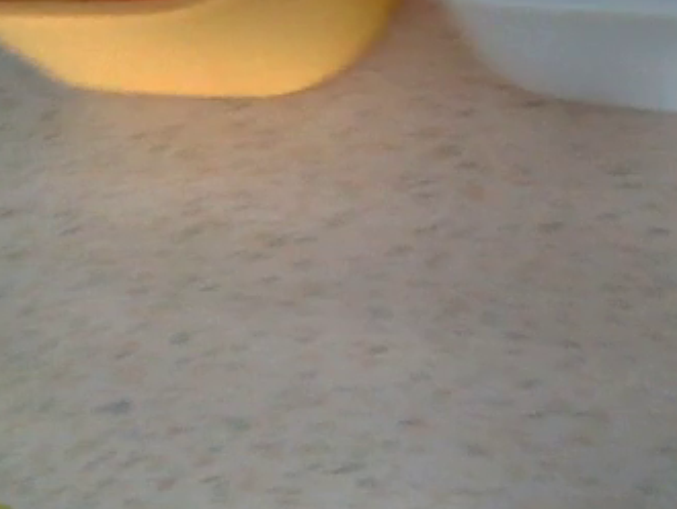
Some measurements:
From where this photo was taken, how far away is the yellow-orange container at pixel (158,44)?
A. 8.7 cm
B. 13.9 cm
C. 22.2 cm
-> C
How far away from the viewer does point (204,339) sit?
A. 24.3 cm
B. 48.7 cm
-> A
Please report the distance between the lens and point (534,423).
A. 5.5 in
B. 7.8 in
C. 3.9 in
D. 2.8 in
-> B
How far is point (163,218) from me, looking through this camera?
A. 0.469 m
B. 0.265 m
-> B
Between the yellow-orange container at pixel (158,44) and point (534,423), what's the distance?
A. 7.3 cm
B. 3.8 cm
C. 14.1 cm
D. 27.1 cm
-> C
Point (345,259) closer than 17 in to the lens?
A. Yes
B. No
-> A
